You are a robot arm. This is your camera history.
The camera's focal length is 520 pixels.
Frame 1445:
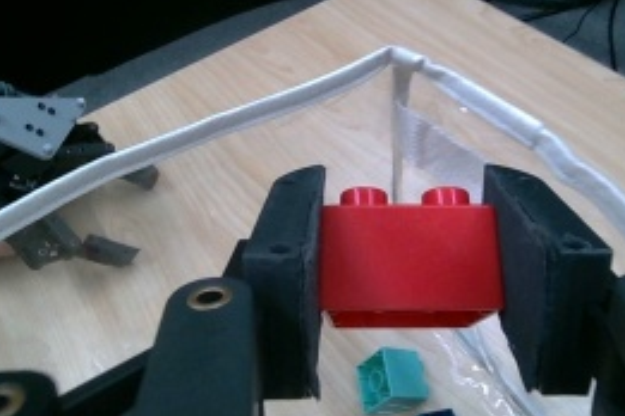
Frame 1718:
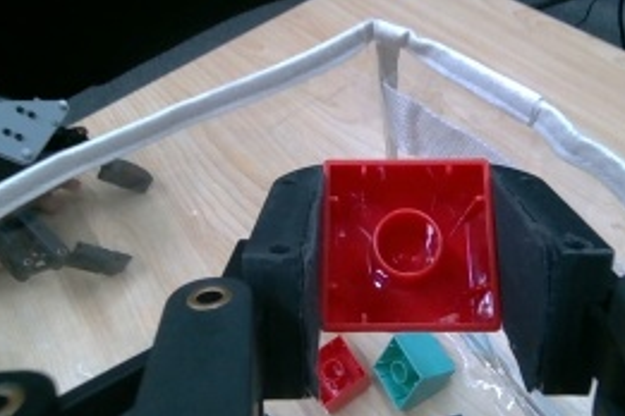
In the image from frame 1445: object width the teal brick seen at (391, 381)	45 millimetres
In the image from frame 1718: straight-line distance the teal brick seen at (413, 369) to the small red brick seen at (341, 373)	43 millimetres
